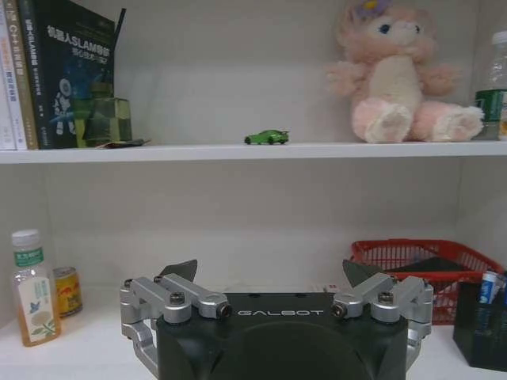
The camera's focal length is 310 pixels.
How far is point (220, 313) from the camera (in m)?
0.130
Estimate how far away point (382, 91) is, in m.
0.546
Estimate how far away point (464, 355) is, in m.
0.499
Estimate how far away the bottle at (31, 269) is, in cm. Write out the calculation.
Physical size ≈ 20.5 cm
Edges: (26, 230), (42, 343)
Size in pixels = √((42 - 26)² + (343 - 230)²) = 114 px
Depth = focal length · physical size / size in pixels = 310 · 20.5 / 114 = 55.7 cm
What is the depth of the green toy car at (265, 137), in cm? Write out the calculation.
Physical size ≈ 7.3 cm
Edges: (246, 137), (287, 137)
Size in pixels = 287 - 246 = 41 px
Depth = focal length · physical size / size in pixels = 310 · 7.3 / 41 = 55.2 cm
